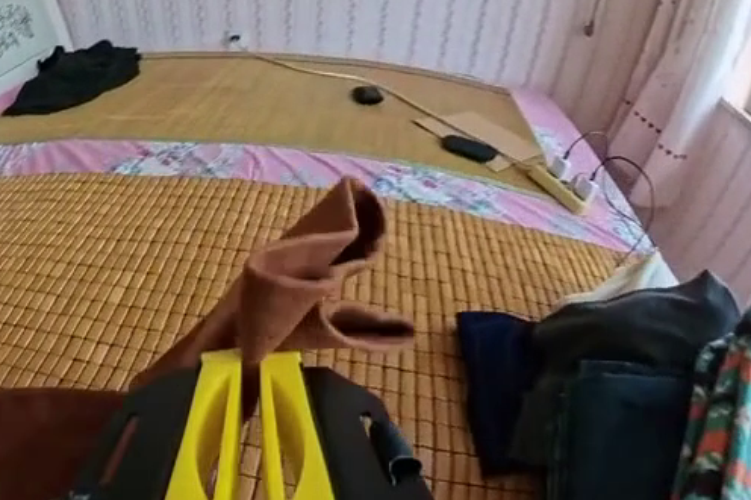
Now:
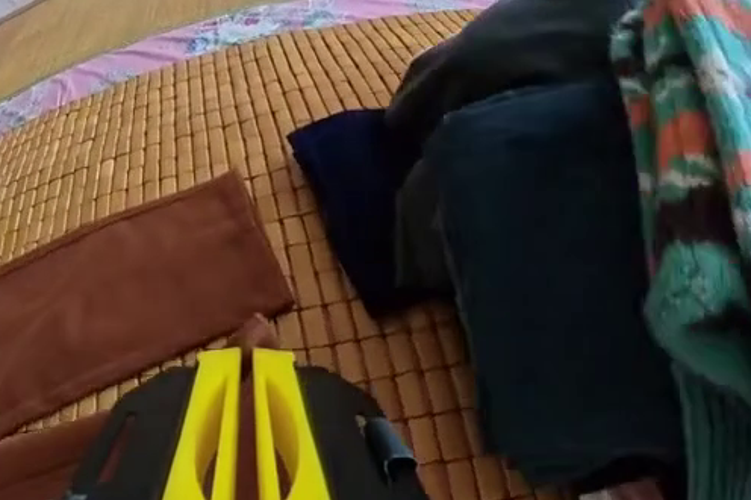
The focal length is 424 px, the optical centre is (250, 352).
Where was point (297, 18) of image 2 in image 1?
[466, 199]
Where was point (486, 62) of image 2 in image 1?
[620, 337]
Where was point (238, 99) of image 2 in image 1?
[413, 256]
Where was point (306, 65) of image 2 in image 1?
[469, 250]
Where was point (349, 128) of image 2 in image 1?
[506, 331]
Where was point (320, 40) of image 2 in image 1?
[482, 229]
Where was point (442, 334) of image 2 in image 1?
[524, 498]
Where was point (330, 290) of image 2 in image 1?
[458, 443]
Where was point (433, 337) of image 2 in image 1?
[517, 498]
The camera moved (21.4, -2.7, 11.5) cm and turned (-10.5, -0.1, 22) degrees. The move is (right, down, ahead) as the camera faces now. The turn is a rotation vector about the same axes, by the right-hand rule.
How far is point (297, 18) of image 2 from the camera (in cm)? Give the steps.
Match in image 1: (466, 199)
Lens distortion: too large to triangulate
Estimated depth ≈ 67.2 cm
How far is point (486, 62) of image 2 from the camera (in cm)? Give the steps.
Match in image 1: (620, 337)
Lens distortion: too large to triangulate
Estimated depth ≈ 26.5 cm
